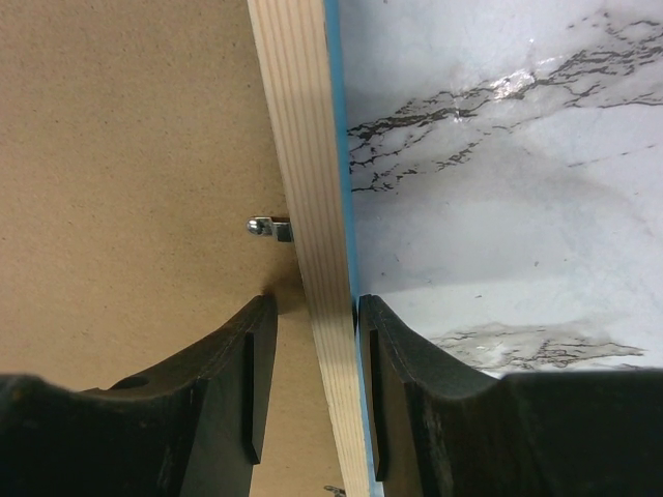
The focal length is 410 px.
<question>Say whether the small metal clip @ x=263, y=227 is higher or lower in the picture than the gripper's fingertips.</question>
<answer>Higher.</answer>
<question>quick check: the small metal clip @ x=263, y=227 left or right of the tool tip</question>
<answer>Left.</answer>
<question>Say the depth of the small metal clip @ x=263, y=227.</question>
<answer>Approx. 5.5 inches.</answer>
